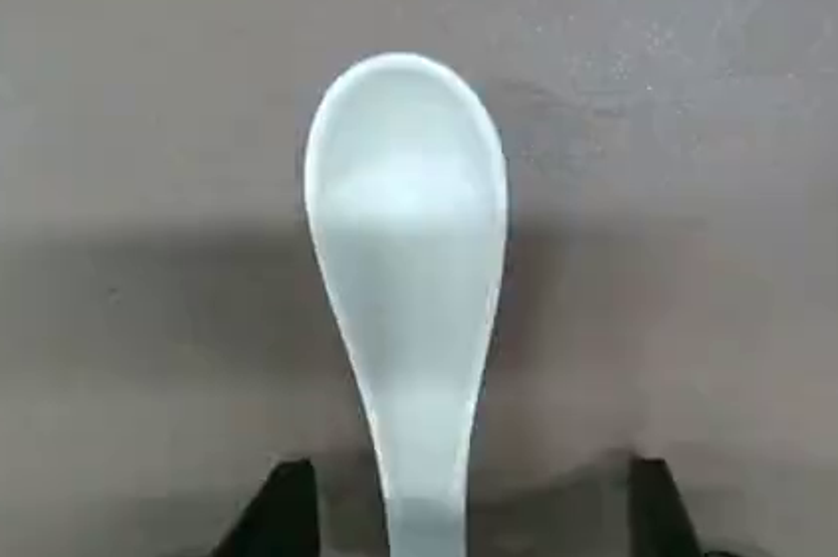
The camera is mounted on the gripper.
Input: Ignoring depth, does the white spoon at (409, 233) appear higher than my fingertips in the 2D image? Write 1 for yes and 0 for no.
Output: 1
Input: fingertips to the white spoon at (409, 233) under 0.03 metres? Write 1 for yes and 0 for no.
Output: 0
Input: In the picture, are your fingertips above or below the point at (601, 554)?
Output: above
